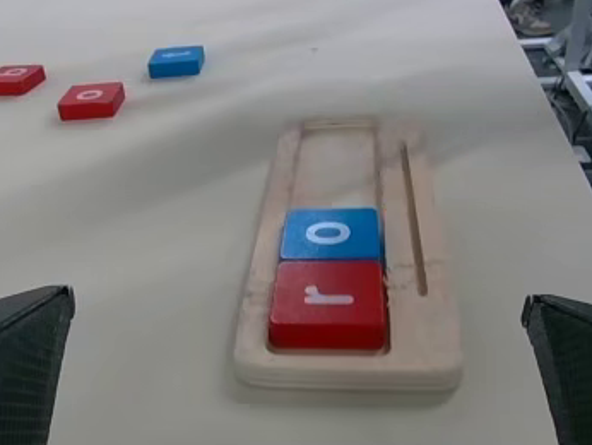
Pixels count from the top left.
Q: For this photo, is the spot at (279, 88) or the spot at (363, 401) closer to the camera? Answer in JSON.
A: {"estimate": "spot at (363, 401)"}
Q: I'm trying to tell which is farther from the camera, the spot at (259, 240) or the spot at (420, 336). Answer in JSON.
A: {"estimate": "spot at (259, 240)"}
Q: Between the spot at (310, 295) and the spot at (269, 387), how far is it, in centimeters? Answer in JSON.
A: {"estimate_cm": 2.9}
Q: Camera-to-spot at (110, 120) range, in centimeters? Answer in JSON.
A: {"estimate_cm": 34.7}
